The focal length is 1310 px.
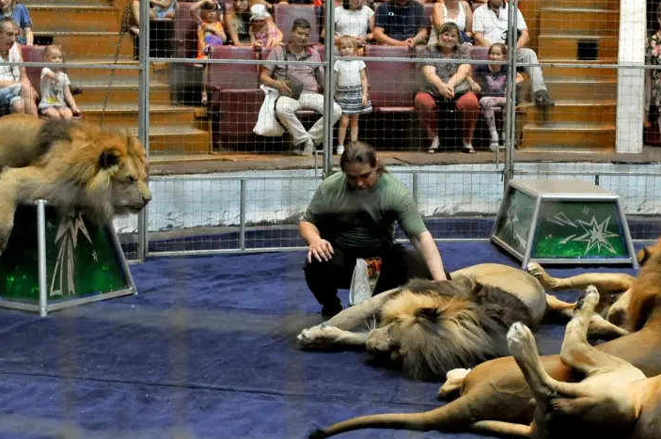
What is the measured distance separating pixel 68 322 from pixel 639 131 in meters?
5.38

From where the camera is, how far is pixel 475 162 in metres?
9.79

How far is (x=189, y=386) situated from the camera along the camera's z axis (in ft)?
17.3

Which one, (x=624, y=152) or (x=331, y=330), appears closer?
(x=331, y=330)

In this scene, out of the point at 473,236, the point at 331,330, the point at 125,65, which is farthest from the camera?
the point at 473,236

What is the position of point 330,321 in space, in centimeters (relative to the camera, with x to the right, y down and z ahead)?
(0, 46, 598)

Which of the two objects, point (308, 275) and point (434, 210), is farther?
point (434, 210)

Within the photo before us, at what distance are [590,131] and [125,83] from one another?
3804mm

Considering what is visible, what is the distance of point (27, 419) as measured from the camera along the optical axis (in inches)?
185

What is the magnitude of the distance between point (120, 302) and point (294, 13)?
306cm

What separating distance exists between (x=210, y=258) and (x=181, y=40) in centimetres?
151

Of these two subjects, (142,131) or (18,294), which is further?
(142,131)

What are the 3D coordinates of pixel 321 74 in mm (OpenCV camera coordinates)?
(-65, -1015, 9186)

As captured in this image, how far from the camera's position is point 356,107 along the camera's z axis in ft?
30.8

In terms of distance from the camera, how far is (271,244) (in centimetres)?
927

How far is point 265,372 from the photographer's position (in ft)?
18.3

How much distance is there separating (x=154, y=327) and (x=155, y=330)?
0.05 meters

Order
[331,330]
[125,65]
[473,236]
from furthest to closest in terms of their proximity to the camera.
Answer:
1. [473,236]
2. [125,65]
3. [331,330]

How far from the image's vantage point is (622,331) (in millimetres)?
5342

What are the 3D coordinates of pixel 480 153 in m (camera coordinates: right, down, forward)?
(1.13, -0.50, 9.81)

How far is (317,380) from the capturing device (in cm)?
539

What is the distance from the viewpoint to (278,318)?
21.9ft

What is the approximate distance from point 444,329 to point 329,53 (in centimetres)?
376
